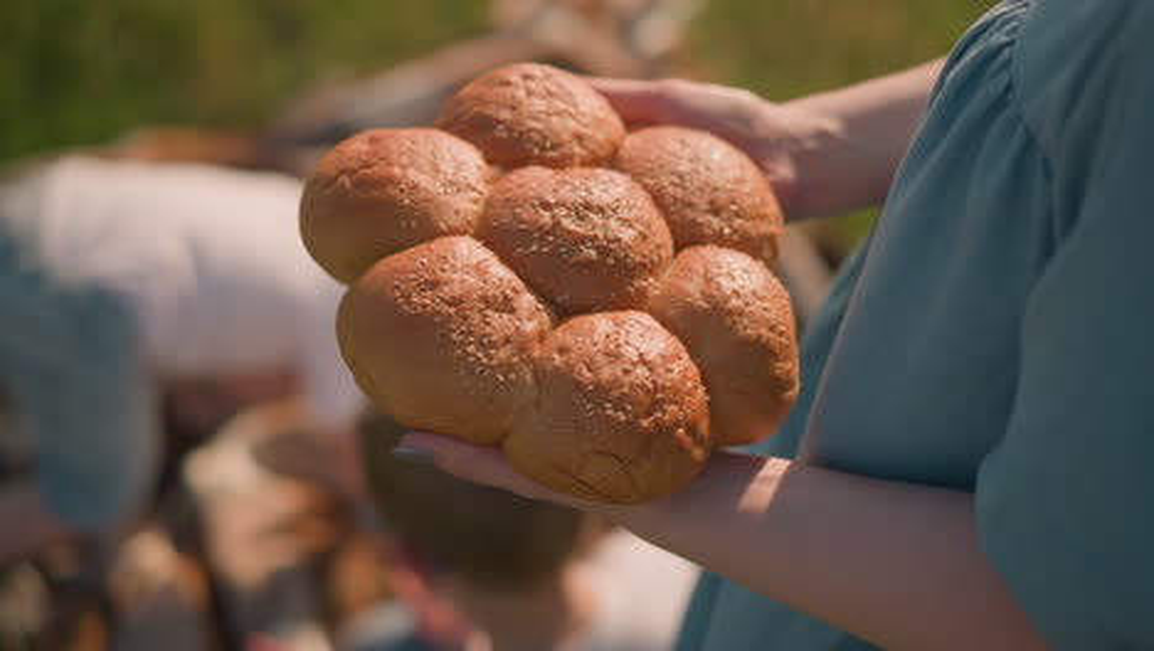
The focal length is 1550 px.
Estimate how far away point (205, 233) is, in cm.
156.1
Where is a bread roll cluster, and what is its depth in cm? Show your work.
Pixel: (558, 282)
Edges: (311, 178), (795, 390)
Size in the image = √((795 − 311)² + (390 − 178)²) = 528 px
Actual size ≈ 25.5 cm
Distance = focal length × actual size / size in the image = 1550 × 25.5 / 528 = 74.9 cm
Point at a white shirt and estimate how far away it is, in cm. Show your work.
Pixel: (200, 267)
Edges: (48, 168), (358, 393)
Size in the image = √((358 − 48)² + (393 − 168)²) = 383 px
Actual size ≈ 38.8 cm
Distance = focal length × actual size / size in the image = 1550 × 38.8 / 383 = 157.0 cm
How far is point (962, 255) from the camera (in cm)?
68.5
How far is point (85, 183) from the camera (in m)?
1.605
